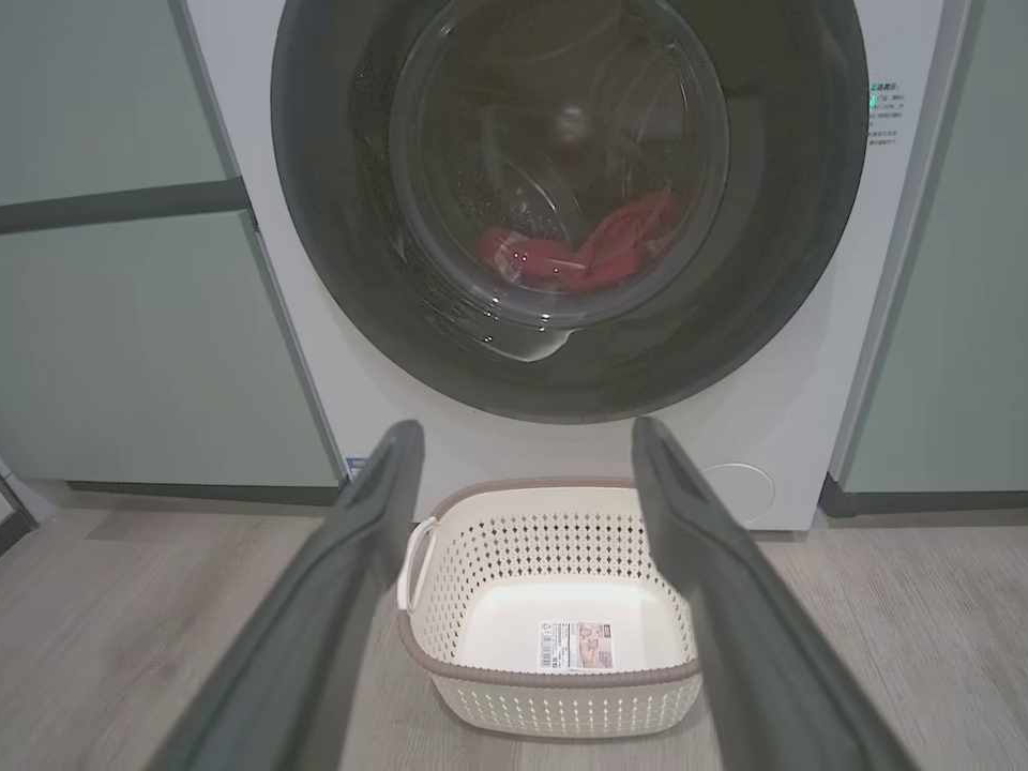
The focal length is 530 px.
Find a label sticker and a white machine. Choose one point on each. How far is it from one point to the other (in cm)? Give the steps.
Label sticker: at (574, 640), depth ≈ 62.3 cm
White machine: at (574, 183), depth ≈ 58.1 cm
Gap in the image plane ≈ 52.7 cm
Depth gap = 62.3 - 58.1 = 4.2 cm
Straight-line distance = sqrt(gap in the image plane^2 + depth gap^2) = sqrt(52.7^2 + 4.2^2) = 52.9 cm
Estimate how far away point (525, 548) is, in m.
0.680
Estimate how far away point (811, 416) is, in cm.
59.9
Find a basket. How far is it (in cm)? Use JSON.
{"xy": [541, 595], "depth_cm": 68.1}
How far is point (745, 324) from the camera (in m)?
0.499
